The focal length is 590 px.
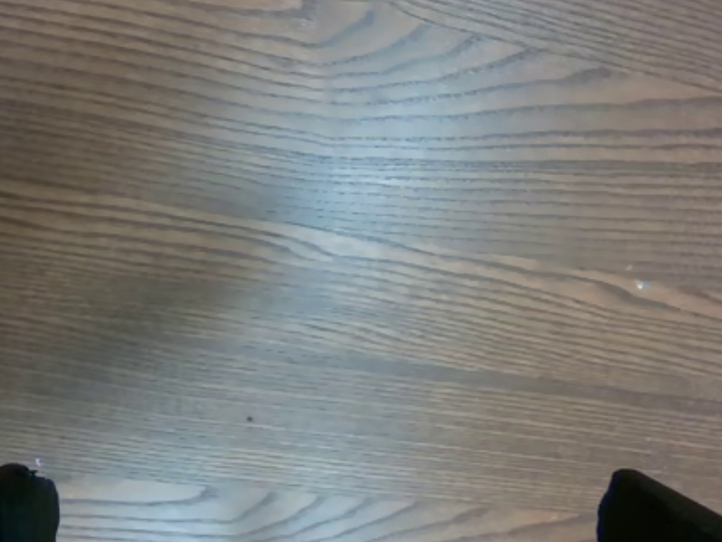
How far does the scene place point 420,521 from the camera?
376mm

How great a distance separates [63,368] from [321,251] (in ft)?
0.517

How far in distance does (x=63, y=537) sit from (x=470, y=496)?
252mm

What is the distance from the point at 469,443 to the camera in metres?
0.375

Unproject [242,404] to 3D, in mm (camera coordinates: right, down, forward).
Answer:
(-70, 78, 338)

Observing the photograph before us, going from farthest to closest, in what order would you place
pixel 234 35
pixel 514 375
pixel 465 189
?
pixel 514 375, pixel 465 189, pixel 234 35

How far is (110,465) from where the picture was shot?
327mm

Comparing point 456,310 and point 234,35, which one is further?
point 456,310

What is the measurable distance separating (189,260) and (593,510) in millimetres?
317

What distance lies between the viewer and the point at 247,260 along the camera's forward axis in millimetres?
325

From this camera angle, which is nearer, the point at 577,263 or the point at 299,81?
the point at 299,81

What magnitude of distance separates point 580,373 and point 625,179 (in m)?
0.125

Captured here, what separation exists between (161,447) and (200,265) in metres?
0.110

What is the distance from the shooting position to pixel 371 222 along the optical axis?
33.8cm

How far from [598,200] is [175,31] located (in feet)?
0.861

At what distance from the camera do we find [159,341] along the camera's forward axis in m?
0.322

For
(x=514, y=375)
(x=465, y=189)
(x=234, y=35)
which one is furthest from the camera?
(x=514, y=375)

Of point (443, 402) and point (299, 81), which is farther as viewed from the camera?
point (443, 402)

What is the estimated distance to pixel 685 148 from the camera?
14.74 inches

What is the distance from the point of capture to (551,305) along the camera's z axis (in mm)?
371

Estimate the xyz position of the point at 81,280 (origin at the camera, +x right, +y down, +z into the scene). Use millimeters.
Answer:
(-151, 5, 307)

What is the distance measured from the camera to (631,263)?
379mm

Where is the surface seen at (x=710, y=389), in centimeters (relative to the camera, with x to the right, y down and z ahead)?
(23.7, 8.1, 40.9)
